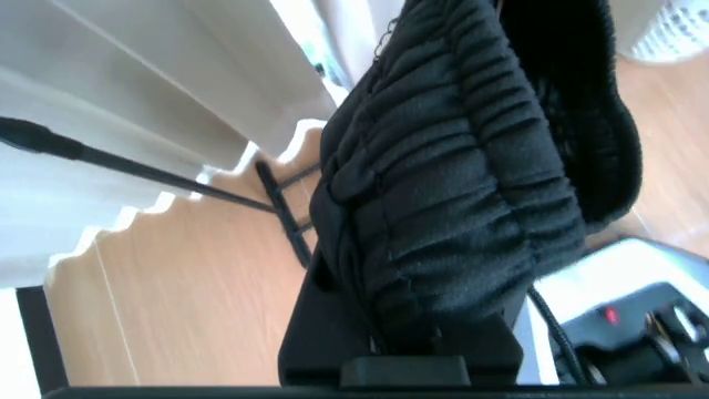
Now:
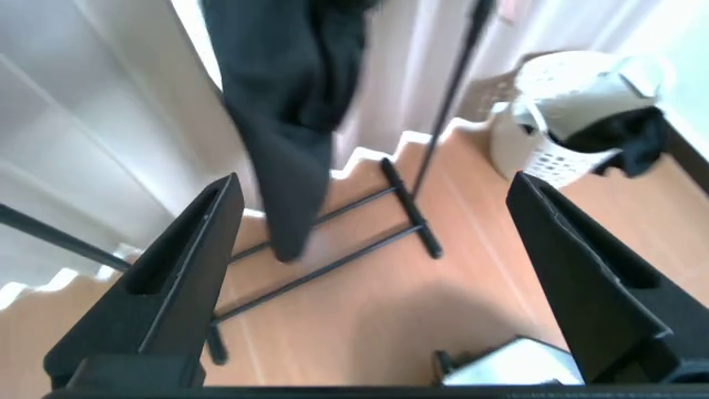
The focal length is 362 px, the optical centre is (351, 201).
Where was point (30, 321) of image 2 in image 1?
[149, 238]
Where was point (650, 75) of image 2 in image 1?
out of view
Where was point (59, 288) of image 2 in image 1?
[164, 209]
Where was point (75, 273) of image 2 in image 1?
[173, 195]
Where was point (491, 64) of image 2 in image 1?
out of view
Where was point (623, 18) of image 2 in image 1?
out of view
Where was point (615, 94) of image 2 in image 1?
out of view
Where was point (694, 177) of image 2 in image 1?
out of view
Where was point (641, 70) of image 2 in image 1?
out of view
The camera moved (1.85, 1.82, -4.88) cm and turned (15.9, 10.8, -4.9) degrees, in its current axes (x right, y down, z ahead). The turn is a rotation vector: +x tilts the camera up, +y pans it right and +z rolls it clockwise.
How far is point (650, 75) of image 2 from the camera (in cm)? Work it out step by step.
In image 1: out of view, so can't triangulate
Depth: about 110.3 cm
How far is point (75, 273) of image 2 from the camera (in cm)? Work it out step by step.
In image 1: (173, 195)
Lens distortion: small
Without the rotation = (173, 195) rotated by (-15.9, -10.8, 4.9) degrees = (67, 282)
Shift in y = 282 - 273 = 9 px, too small to triangulate
Depth: about 121.9 cm
